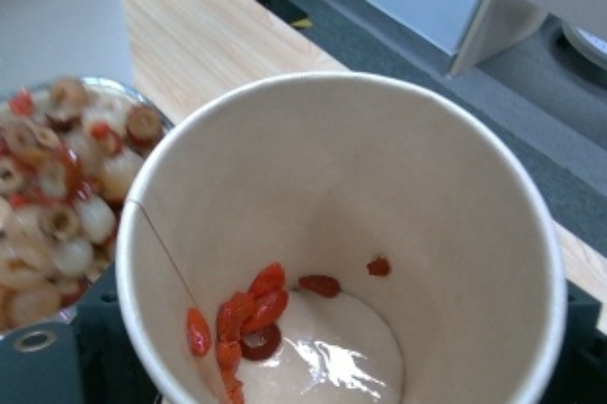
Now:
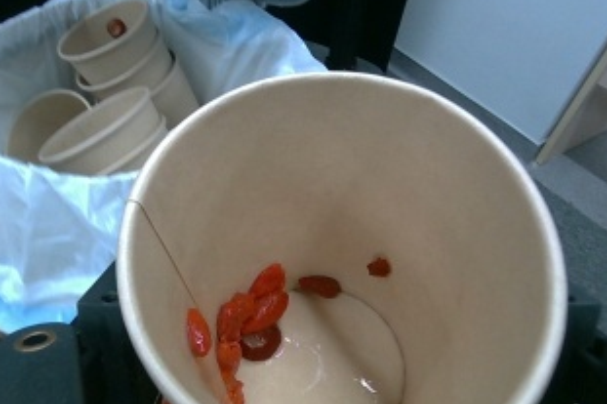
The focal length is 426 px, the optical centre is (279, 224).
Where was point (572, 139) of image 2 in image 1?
[482, 51]
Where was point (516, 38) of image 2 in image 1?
out of view
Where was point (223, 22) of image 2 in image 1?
out of view
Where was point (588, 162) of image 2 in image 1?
[497, 74]
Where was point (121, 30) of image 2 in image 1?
out of view
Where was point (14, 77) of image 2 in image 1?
out of view
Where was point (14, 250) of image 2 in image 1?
out of view
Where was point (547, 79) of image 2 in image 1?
out of view
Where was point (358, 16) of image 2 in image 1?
out of view
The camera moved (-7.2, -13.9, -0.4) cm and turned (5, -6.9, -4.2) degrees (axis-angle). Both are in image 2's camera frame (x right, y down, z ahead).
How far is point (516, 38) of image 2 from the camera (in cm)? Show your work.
Match in image 1: out of view, so can't triangulate
Depth ≈ 136.1 cm
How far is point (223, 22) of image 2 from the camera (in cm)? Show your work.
Match in image 1: out of view, so can't triangulate
Depth ≈ 30.6 cm
